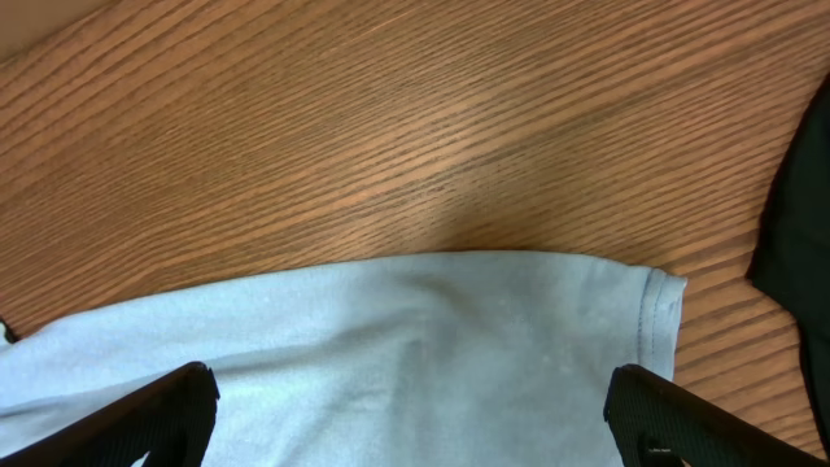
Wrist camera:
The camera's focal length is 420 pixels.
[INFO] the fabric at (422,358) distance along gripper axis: 0.106 m
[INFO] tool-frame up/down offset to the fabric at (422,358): 0.085 m down
